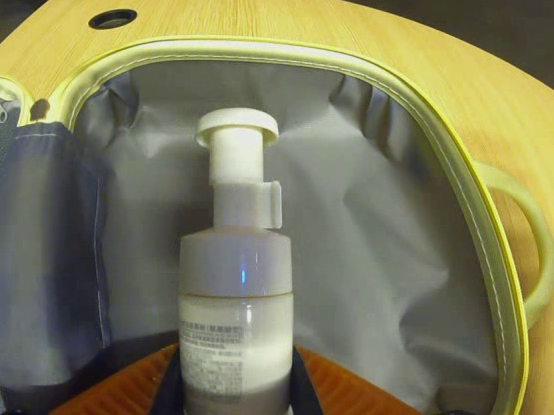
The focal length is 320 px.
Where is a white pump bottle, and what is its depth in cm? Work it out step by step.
Pixel: (236, 255)
Edge pixels: (179, 296), (292, 296)
Apparent size = 292 - 179 = 113 px
True size: about 4.0 cm
Depth = focal length * true size / apparent size = 320 * 4.0 / 113 = 11.3 cm
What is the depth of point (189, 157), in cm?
20.4
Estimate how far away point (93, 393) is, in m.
0.086
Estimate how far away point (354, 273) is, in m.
0.185
